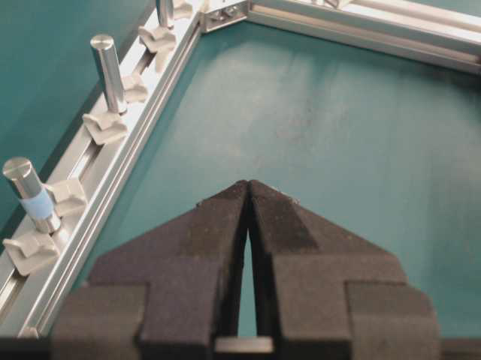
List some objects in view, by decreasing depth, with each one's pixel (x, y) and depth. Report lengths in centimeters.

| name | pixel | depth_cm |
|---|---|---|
| beige plastic bracket | [106, 127] | 27.0 |
| beige plastic bracket | [69, 196] | 24.3 |
| silver metal cylinder | [104, 50] | 24.0 |
| beige plastic bracket | [34, 250] | 22.4 |
| metal corner bracket | [29, 304] | 21.4 |
| silver metal cylinder | [20, 172] | 19.5 |

